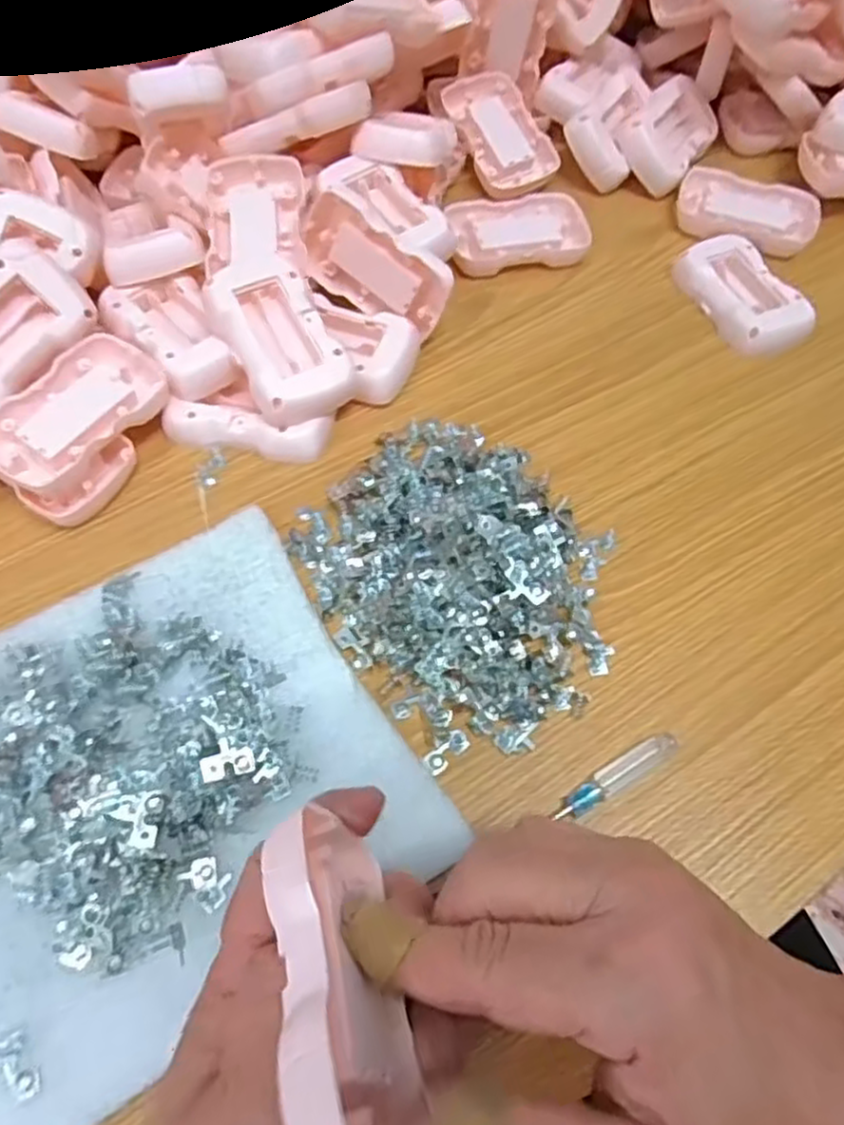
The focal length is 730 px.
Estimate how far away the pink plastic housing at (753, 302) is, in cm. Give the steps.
Edges: (691, 245), (792, 346)
Physical size ≈ 8.5 cm
Size in the image = √((792 - 691)² + (346 - 245)²) = 143 px
Depth = focal length × physical size / size in the image = 730 × 8.5 / 143 = 43.4 cm
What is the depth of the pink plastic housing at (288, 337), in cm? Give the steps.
Edges: (228, 266), (313, 419)
Physical size ≈ 8.9 cm
Size in the image = √((313 - 228)² + (419 - 266)²) = 175 px
Depth = focal length × physical size / size in the image = 730 × 8.9 / 175 = 37.1 cm
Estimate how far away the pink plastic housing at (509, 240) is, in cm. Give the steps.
Edges: (454, 249), (592, 232)
Physical size ≈ 8.7 cm
Size in the image = √((592 - 454)² + (249 - 232)²) = 139 px
Depth = focal length × physical size / size in the image = 730 × 8.7 / 139 = 45.7 cm
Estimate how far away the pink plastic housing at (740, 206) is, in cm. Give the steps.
Edges: (677, 196), (818, 231)
Physical size ≈ 9.4 cm
Size in the image = √((818 - 677)² + (231 - 196)²) = 145 px
Depth = focal length × physical size / size in the image = 730 × 9.4 / 145 = 47.3 cm
